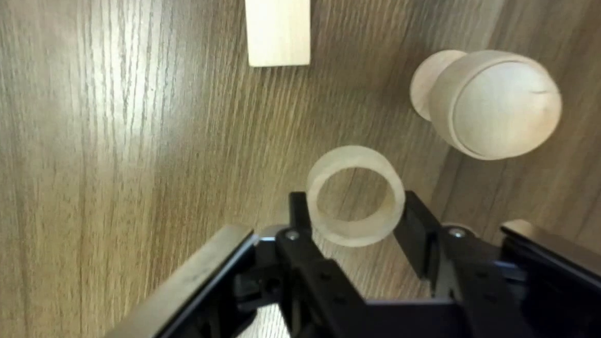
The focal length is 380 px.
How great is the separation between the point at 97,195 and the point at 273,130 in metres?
0.116

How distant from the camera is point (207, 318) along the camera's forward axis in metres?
0.096

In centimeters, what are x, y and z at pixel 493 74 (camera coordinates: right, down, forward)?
(7.7, -3.7, 15.3)

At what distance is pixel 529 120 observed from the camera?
148mm

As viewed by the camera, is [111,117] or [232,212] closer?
[111,117]

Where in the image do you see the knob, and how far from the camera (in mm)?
(508,107), 149 mm

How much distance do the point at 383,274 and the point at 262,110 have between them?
0.145 meters

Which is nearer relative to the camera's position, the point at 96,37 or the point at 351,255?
the point at 96,37

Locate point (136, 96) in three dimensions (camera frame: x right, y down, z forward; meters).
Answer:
(-0.091, -0.040, 0.208)

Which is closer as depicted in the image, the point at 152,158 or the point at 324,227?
the point at 324,227

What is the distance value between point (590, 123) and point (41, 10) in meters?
0.315

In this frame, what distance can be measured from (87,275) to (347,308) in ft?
0.764

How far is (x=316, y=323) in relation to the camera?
0.084m

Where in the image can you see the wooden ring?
(353,232)

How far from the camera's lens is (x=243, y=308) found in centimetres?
11.2

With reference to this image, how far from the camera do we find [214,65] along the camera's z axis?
0.674 ft

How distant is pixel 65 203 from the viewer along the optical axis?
23.0cm

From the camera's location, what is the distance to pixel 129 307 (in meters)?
0.263

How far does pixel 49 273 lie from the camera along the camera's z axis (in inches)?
9.78
